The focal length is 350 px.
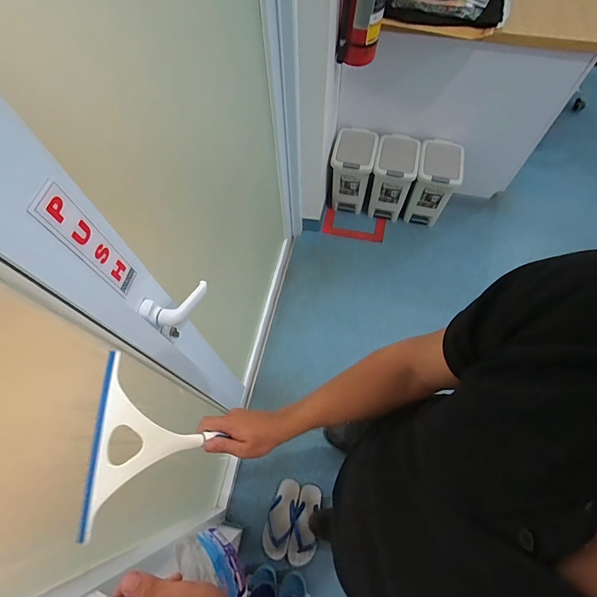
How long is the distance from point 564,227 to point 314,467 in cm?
154.6

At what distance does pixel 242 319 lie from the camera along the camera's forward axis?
2.00 metres

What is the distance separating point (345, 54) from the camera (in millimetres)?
1093

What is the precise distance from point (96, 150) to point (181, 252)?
54.8cm

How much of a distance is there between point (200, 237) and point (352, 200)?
2.415 ft

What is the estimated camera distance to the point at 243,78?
1038 millimetres

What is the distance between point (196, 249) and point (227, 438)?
1.33 metres

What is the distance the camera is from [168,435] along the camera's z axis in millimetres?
476

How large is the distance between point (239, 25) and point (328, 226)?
3.024ft

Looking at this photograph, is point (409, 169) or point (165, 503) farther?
point (409, 169)

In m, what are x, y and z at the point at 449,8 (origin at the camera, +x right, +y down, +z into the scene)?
(0.467, -0.896, 1.093)

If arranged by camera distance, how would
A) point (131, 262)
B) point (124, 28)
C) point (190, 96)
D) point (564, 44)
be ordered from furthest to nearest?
point (564, 44), point (190, 96), point (124, 28), point (131, 262)

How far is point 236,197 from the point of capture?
1500 mm

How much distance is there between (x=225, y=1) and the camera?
0.84 m

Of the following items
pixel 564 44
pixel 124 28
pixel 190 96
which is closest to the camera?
pixel 124 28

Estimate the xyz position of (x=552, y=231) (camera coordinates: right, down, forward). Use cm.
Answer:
(117.0, -30.9, 162.7)

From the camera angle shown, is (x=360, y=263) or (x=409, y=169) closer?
(x=409, y=169)

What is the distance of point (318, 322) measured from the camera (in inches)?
62.24

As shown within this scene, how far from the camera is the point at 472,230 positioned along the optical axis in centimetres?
163.0

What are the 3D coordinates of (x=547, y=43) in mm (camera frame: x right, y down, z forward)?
(888, -907, 1260)

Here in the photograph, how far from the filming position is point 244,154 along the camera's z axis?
4.299ft

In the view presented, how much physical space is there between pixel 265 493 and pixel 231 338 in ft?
2.91

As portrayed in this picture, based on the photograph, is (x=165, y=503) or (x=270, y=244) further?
(x=270, y=244)
